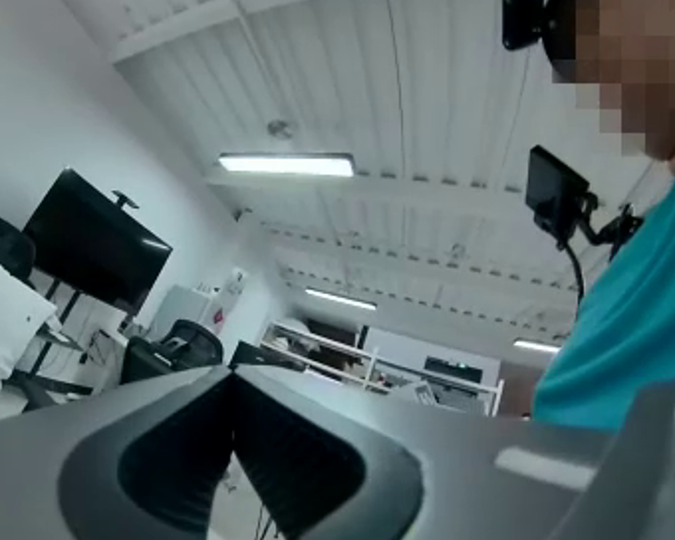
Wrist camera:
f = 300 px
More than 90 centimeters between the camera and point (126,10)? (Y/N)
Y.
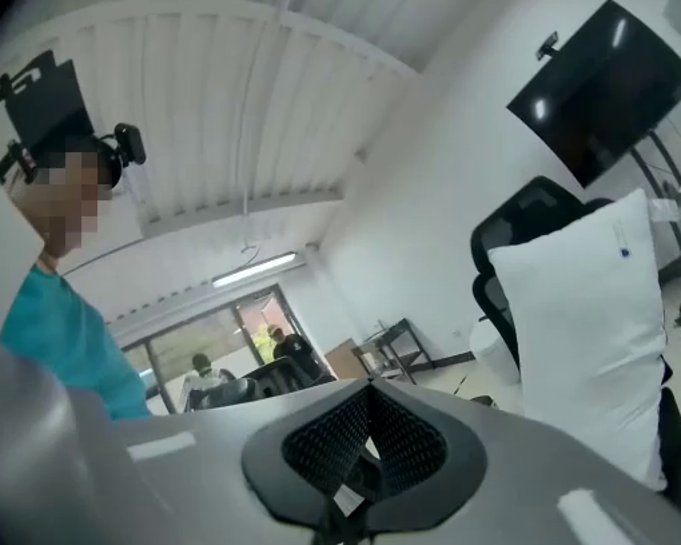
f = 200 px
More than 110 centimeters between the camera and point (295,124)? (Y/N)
Y.
